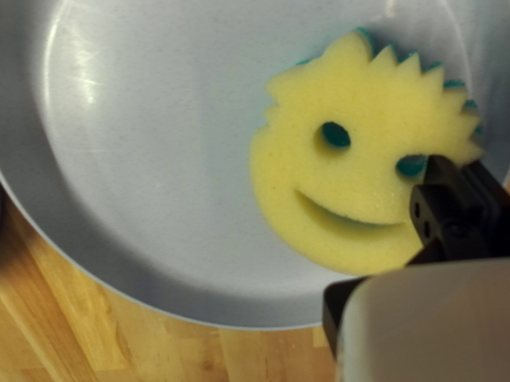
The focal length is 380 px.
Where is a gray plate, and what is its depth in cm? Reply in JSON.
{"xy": [146, 163], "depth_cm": 20.1}
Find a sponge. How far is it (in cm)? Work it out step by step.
Location: (330, 183)
Edge pixels: (291, 247), (417, 53)
Size in the image = √((417 - 291)² + (247 - 53)²) = 231 px
Actual size ≈ 9.9 cm
Depth = focal length · actual size / size in the image = 380 · 9.9 / 231 = 16.3 cm
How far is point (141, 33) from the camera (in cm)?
16.8
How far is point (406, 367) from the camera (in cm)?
6.3
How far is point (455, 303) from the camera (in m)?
0.07
